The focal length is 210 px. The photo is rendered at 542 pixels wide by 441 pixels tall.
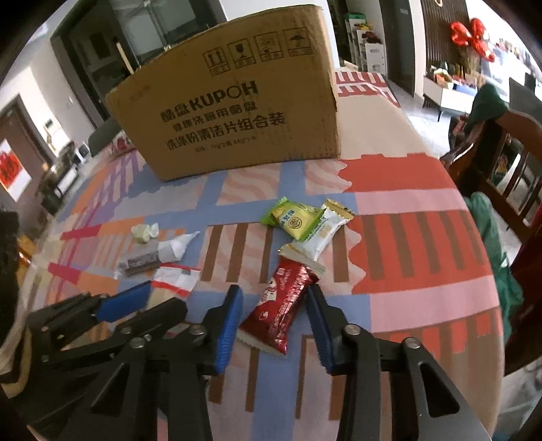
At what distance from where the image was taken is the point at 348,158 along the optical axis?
0.615 feet

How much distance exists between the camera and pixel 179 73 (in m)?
0.122

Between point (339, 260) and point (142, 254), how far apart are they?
0.537 ft

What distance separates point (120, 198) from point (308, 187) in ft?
0.989

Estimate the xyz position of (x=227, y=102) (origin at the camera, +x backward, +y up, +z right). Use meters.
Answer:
(-0.149, 0.111, -0.040)

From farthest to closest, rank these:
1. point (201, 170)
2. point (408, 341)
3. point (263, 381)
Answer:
point (201, 170) → point (263, 381) → point (408, 341)

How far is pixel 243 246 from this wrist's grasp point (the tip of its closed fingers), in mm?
47

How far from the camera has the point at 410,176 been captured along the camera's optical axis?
0.509ft

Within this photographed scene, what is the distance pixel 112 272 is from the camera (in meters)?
0.183

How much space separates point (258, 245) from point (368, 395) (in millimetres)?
125

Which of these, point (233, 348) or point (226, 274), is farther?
point (226, 274)

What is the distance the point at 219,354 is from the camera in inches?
2.65

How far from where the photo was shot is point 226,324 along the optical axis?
0.083m

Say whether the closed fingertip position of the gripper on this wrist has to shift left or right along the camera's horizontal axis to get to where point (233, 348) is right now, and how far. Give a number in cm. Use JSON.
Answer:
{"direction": "left", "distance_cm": 2.7}

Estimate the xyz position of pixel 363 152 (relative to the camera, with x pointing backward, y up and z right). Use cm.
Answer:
(-18.7, 8.2, 9.1)

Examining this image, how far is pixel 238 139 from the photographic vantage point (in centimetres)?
18.4

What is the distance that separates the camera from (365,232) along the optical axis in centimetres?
13.9

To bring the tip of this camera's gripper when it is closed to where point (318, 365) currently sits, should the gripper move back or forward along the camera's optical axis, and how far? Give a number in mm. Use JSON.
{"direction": "back", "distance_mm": 30}

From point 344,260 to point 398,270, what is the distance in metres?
0.038

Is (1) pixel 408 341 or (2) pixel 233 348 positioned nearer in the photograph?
(1) pixel 408 341

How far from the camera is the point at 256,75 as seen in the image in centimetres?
12.5

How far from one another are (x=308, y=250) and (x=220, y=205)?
10.1cm

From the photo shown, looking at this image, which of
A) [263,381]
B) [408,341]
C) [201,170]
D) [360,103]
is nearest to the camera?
[408,341]

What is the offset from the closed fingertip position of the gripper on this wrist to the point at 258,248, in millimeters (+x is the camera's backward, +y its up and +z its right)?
(-25, 26, -13)

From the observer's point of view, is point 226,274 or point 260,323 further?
point 226,274

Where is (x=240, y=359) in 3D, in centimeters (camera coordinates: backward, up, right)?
(-11.1, -7.7, -2.1)

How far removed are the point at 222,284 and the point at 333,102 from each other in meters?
0.165
